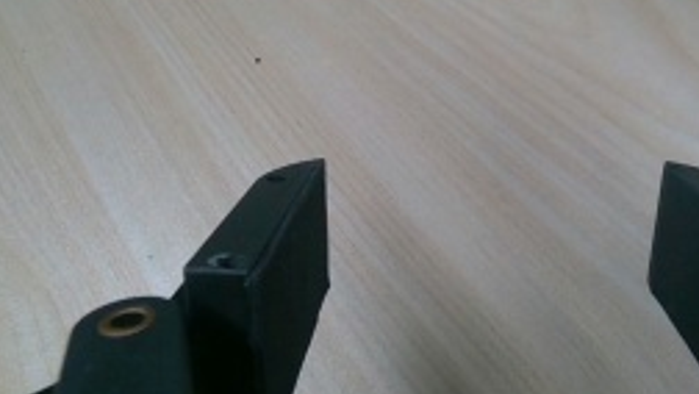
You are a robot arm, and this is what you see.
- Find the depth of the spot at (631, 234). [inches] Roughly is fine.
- 5 in.
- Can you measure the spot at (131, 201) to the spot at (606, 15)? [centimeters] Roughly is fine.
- 14 cm.
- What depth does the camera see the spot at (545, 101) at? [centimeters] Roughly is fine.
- 15 cm.
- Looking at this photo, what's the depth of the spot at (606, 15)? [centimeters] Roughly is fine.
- 16 cm.
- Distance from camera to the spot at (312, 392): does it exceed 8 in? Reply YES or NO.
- NO.
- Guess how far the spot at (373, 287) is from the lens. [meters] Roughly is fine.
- 0.14 m.
